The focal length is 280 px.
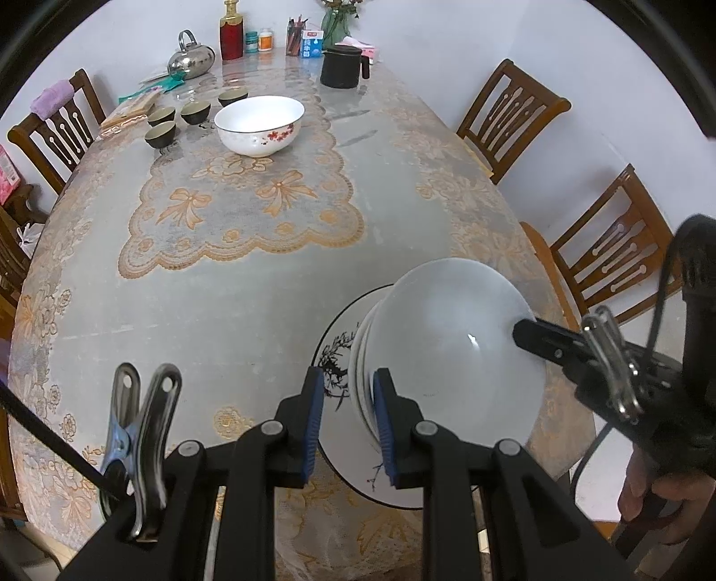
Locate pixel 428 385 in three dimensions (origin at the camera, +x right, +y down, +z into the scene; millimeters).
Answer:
(48, 47, 151)

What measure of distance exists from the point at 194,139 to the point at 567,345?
54.4cm

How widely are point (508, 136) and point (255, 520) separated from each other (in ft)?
4.10

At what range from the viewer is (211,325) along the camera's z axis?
232 mm

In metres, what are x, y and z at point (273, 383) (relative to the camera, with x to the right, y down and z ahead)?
(-0.062, 0.066, 0.219)

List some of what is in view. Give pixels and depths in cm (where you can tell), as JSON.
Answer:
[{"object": "white plate", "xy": [344, 357]}, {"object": "lace-covered bench", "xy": [251, 286]}, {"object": "white bowl", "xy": [452, 339], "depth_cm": 15.7}]

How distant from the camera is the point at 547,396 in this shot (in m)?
0.25

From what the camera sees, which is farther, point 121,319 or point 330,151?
point 330,151

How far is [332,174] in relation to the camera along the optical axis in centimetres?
33.8

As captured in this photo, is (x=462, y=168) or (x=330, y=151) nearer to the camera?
(x=330, y=151)

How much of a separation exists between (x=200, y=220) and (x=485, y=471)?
1.112 feet

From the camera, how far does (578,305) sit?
66.6 cm

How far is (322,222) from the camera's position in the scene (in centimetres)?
29.9

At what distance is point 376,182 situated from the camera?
13.51 inches

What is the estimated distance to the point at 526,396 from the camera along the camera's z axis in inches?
5.13

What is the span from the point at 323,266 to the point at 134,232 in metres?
0.25

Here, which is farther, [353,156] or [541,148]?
[541,148]

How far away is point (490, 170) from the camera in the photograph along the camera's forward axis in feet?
3.06
